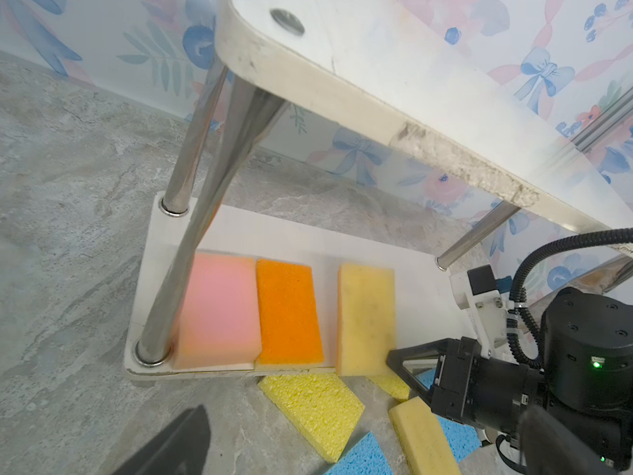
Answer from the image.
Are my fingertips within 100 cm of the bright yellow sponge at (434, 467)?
Yes.
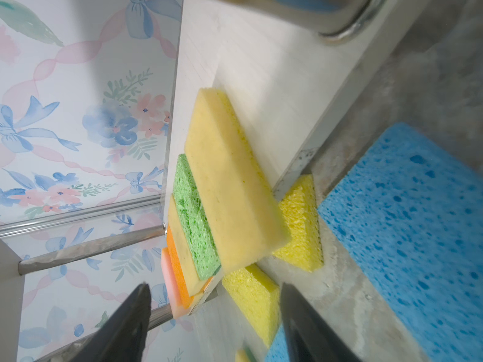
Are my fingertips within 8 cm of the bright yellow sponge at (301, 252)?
No.
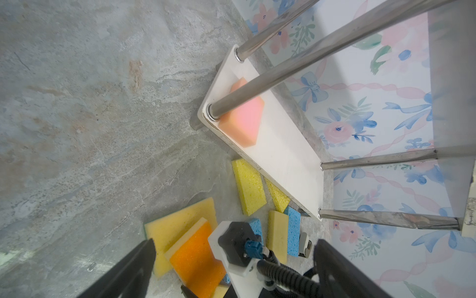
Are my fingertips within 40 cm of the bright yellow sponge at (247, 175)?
Yes.
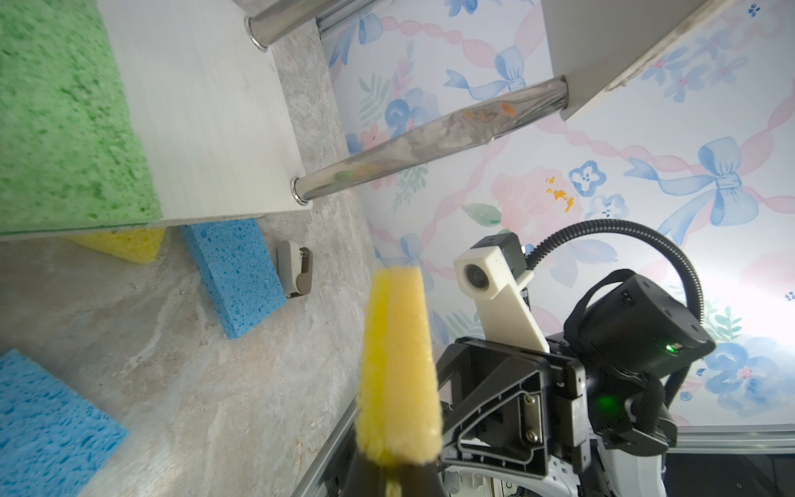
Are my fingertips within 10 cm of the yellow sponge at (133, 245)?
No.
